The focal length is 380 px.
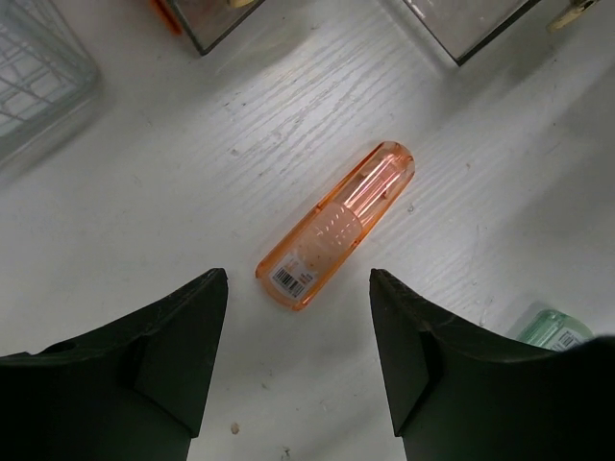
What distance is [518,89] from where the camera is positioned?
0.551ft

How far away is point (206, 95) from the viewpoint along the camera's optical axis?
16.4cm

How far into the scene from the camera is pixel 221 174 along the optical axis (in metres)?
0.17

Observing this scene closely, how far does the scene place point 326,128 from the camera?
6.56 inches

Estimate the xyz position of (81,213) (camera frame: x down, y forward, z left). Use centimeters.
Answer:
(-1.0, 16.6, 10.2)

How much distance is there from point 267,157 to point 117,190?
6.8cm

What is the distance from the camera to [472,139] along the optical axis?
169 millimetres

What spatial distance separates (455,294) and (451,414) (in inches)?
4.61

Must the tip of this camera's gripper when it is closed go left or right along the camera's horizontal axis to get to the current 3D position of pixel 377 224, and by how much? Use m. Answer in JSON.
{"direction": "right", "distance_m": 0.036}

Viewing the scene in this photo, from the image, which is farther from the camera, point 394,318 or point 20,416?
point 394,318

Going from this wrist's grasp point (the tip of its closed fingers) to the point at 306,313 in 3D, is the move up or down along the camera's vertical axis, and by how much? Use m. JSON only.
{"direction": "down", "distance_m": 0.019}

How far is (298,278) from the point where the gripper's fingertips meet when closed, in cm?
0.8

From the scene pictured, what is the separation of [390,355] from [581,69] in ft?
0.52

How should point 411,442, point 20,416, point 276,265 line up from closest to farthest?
1. point 20,416
2. point 411,442
3. point 276,265

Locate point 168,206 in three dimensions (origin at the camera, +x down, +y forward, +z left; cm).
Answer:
(-1.3, 16.7, 6.3)

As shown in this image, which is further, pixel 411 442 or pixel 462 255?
pixel 462 255

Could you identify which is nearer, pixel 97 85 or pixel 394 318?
pixel 394 318

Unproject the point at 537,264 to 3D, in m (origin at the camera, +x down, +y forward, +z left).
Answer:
(0.013, 0.173, -0.105)

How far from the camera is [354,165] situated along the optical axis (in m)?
0.17

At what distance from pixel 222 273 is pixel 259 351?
4.8cm

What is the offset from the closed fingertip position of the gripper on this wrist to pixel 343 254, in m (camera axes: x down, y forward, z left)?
(-0.009, 0.010, -0.020)

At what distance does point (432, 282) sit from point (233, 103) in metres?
0.12

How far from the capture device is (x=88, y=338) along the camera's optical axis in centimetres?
8.2

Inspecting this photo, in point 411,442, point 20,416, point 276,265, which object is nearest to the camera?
point 20,416

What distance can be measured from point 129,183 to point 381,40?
128 millimetres

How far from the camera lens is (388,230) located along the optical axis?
0.17 m

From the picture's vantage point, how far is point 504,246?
17.2cm
